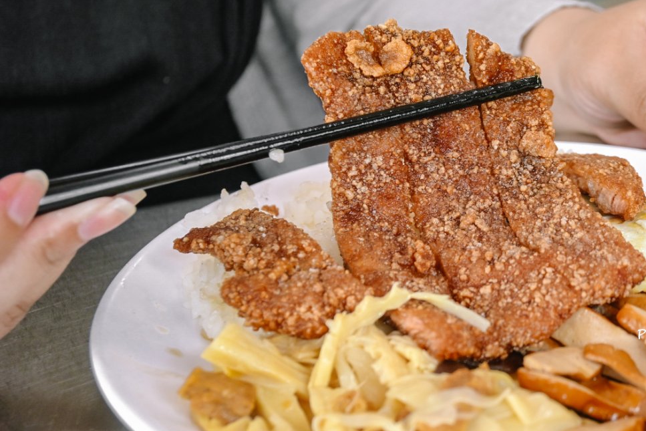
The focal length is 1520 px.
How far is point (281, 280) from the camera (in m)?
0.485
